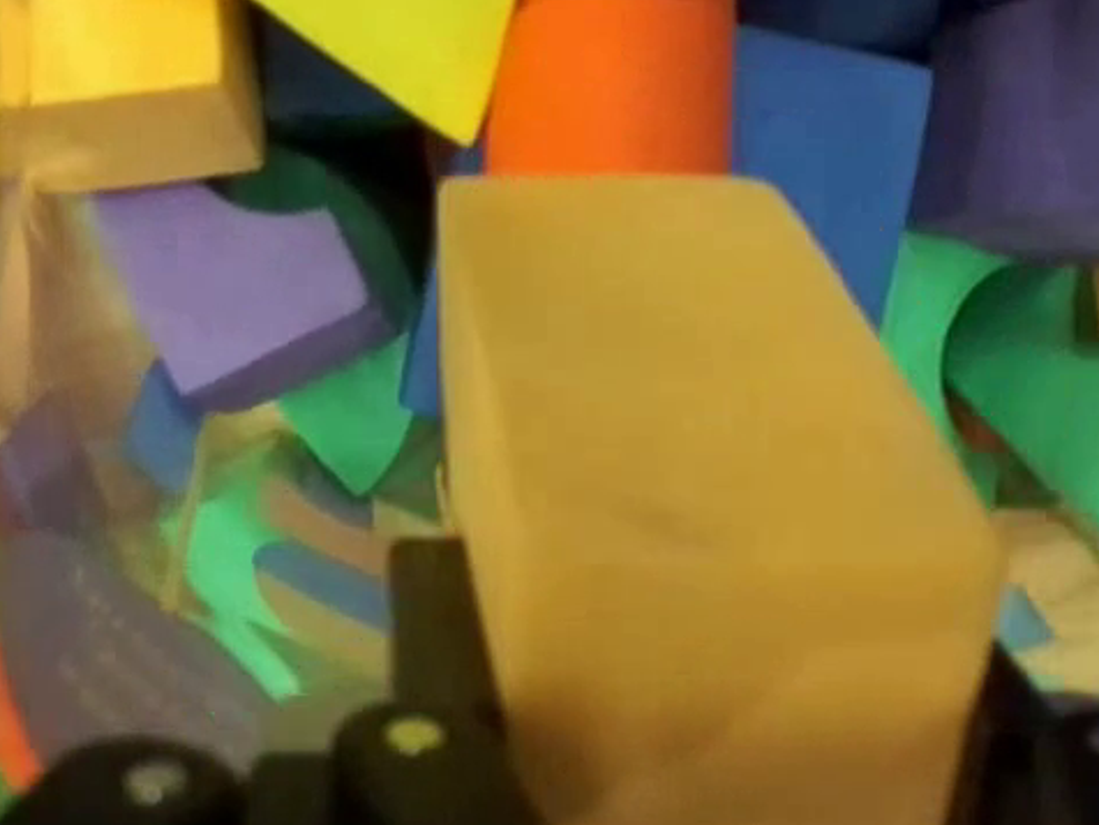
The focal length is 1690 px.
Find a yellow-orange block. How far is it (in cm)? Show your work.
Pixel: (716, 509)
Edges: (484, 622), (996, 595)
Size in the image = sqrt((996 - 484)^2 + (622 - 595)^2) = 513 px
Physical size ≈ 3.9 cm
Depth = focal length * physical size / size in the image = 1690 * 3.9 / 513 = 12.8 cm
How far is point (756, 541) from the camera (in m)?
0.130
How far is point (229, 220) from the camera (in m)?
0.285
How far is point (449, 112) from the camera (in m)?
0.248
